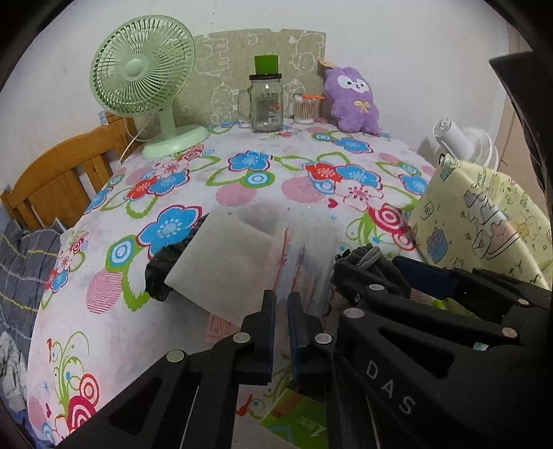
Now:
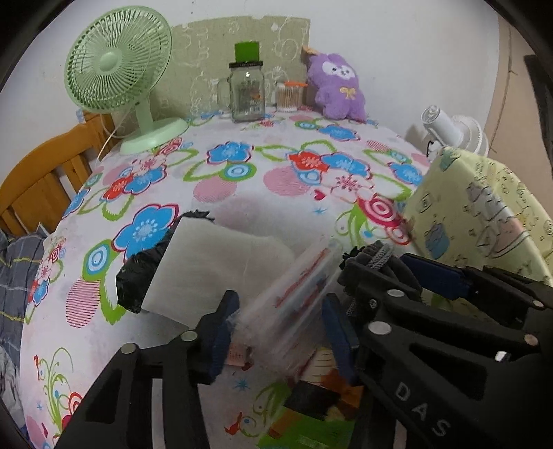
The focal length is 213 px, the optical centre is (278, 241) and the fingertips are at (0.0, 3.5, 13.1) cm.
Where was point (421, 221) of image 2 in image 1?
[424, 227]
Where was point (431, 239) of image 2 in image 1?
[432, 245]
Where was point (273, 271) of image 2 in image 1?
[288, 269]
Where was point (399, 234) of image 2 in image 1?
[405, 240]
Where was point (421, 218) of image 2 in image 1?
[423, 225]
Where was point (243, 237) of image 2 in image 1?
[264, 236]
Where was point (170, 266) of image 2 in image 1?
[199, 257]
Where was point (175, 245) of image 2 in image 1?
[203, 239]
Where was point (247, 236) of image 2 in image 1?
[267, 236]
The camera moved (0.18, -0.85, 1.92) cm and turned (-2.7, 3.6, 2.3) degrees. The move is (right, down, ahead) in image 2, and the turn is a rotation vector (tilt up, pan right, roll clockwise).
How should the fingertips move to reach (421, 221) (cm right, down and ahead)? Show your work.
In image 1: (424, 227)
Lens distortion: too large to triangulate
Estimated depth ≈ 16.5 cm
Right of the camera ≈ 13.3 cm
Down from the camera ≈ -1.9 cm
Offset = (right, down, depth) − fingertips = (13.3, -1.9, 16.5) − (0.0, 3.5, 13.1) = (13.3, -5.4, 3.4) cm
Is that point where the fingertips would close? no
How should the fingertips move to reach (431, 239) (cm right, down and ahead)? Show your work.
In image 1: (432, 245)
Lens distortion: too large to triangulate
Estimated depth ≈ 15.5 cm
Right of the camera ≈ 13.7 cm
Down from the camera ≈ -0.1 cm
Offset = (right, down, depth) − fingertips = (13.7, -0.1, 15.5) − (0.0, 3.5, 13.1) = (13.7, -3.6, 2.4) cm
Is that point where the fingertips would close? no
